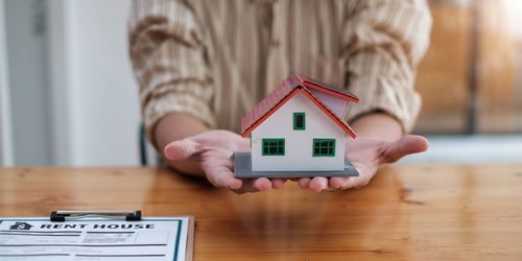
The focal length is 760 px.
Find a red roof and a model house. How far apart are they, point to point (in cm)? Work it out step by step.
Red roof: at (286, 96), depth ≈ 76.7 cm
Model house: at (300, 127), depth ≈ 79.2 cm
Gap in the image plane ≈ 3.5 cm
Depth gap = 79.2 − 76.7 = 2.5 cm
Total distance = √(gap in the image plane² + depth gap²) = √(3.5² + 2.5²) = 4.3 cm
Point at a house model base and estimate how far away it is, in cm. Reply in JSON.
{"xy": [247, 172], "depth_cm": 75.2}
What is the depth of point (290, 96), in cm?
76.8
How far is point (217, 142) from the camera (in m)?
0.842
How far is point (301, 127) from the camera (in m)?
0.791
